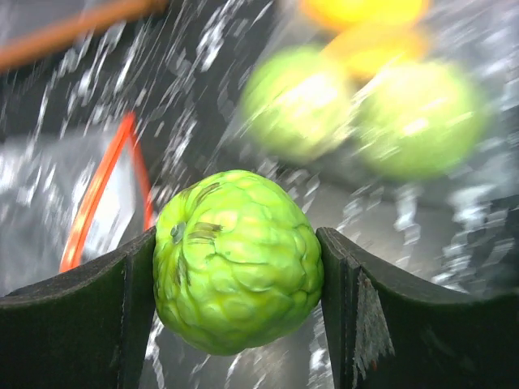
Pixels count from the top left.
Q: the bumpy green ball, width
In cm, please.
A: 6.6 cm
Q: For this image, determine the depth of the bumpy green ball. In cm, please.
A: 10.1 cm
